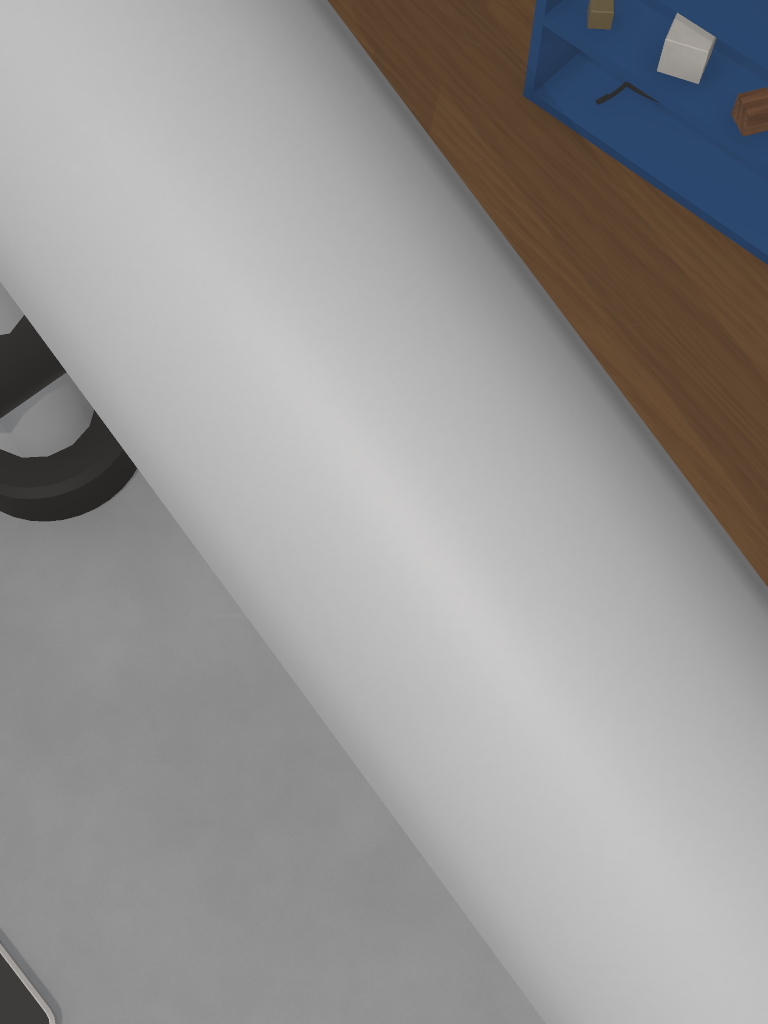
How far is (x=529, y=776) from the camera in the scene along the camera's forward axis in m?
0.13

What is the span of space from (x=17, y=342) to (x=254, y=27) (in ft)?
1.26

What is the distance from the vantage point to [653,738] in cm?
13.1

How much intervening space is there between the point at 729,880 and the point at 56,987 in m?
0.46

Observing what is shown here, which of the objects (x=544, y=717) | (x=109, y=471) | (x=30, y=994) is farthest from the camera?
(x=109, y=471)

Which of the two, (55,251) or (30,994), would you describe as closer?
(55,251)

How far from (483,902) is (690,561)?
1.83 inches

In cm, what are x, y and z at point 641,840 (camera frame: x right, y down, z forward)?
(2.7, 3.5, 13.1)

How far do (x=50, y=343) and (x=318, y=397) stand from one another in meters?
0.04

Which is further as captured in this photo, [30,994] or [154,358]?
[30,994]

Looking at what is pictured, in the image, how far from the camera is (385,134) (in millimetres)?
142

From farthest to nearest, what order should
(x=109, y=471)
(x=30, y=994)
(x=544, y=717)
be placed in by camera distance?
(x=109, y=471), (x=30, y=994), (x=544, y=717)

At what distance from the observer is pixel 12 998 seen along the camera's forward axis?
513mm

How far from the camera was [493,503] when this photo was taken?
0.434ft

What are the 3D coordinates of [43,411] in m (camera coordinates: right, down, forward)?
(-0.153, -0.045, 0.552)

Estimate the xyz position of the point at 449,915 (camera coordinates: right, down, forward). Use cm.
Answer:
(2.8, 17.5, 53.4)

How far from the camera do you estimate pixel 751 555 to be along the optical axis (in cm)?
145.1

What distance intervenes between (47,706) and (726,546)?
0.47 metres

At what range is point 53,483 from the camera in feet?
1.90

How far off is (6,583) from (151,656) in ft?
0.27

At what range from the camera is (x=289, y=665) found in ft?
0.49

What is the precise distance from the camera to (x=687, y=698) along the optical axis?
0.13 metres
